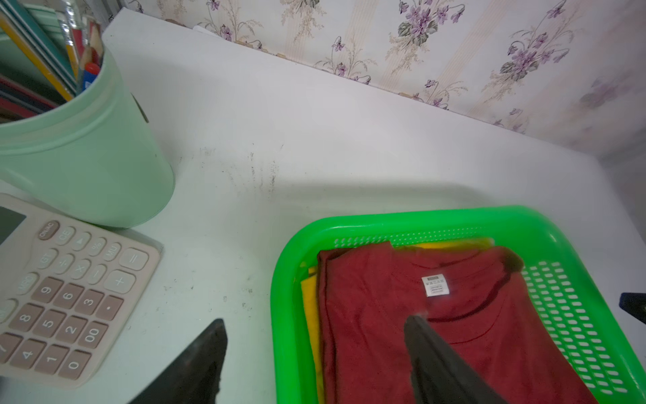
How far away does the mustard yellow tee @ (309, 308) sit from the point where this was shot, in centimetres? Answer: It's roughly 24.0 centimetres from the lens.
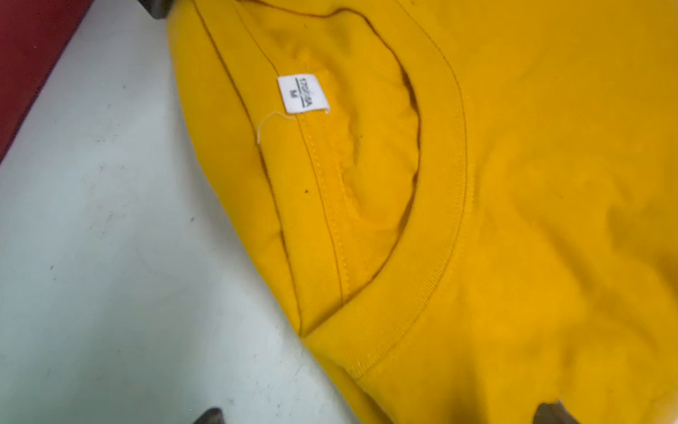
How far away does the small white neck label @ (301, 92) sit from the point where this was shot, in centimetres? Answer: It's roughly 14.7 centimetres from the lens.
